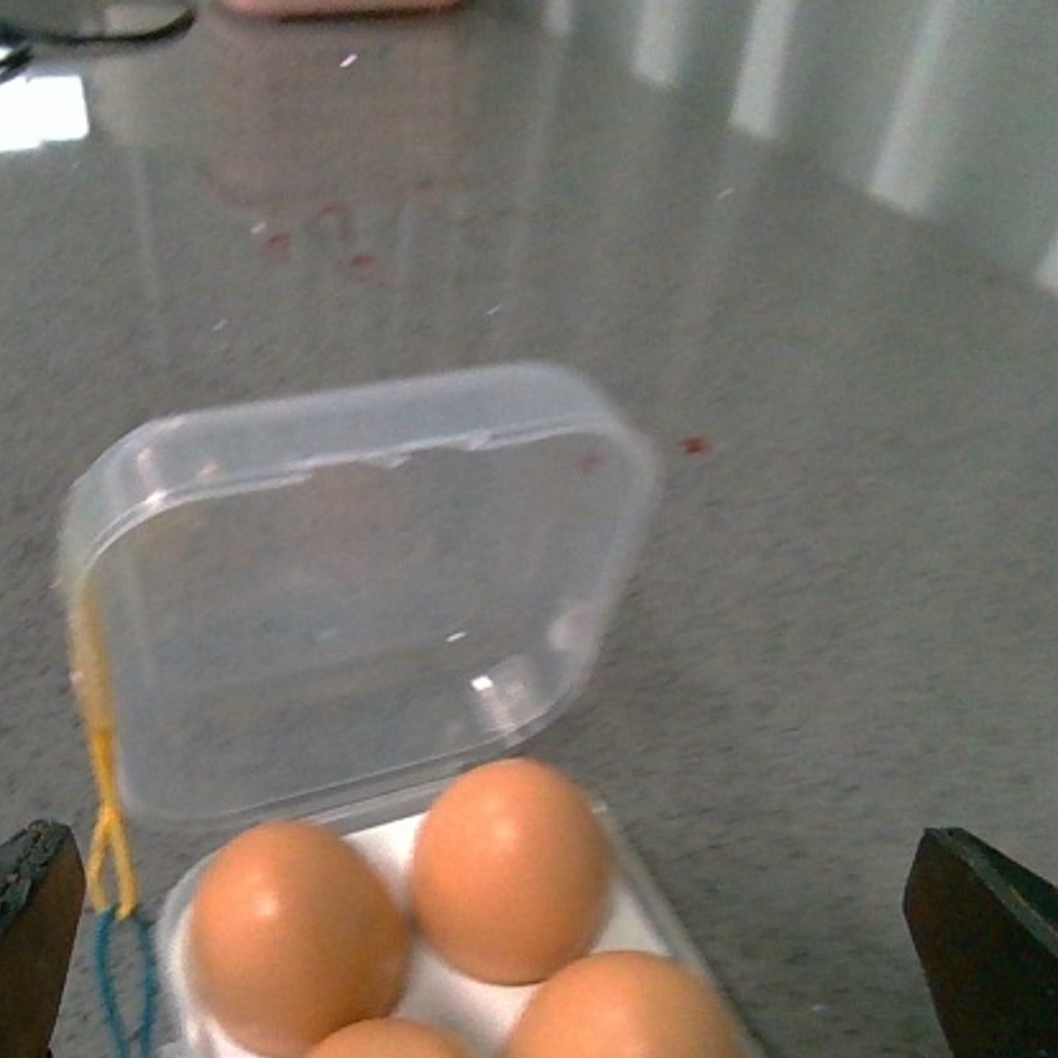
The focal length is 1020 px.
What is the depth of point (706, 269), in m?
0.570
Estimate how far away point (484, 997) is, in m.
0.202
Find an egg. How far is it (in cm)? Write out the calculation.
Pixel: (300, 939)
Edge pixels: (192, 986), (385, 886)
Size in pixels = √((385 − 192)² + (986 − 886)²) = 217 px
Actual size ≈ 4.1 cm
Distance from the camera = focal length × actual size / size in pixels = 1020 × 4.1 / 217 = 19.3 cm
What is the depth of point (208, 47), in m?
0.893
